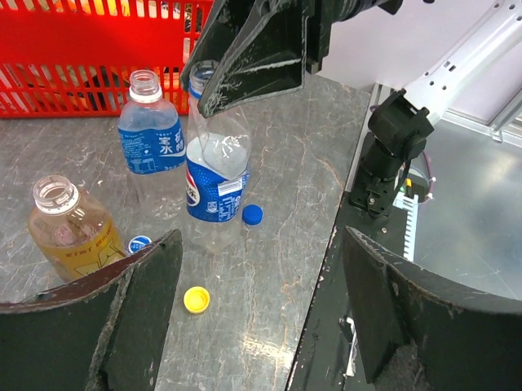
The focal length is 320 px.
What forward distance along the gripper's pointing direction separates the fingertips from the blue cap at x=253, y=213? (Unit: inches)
8.2 inches.
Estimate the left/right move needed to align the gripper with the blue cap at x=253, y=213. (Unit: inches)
0.6 inches left.
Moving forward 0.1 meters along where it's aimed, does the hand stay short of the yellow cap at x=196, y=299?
No.
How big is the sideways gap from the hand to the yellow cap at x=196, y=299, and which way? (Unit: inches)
3.2 inches left.
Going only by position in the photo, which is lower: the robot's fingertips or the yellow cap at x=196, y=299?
The yellow cap at x=196, y=299.
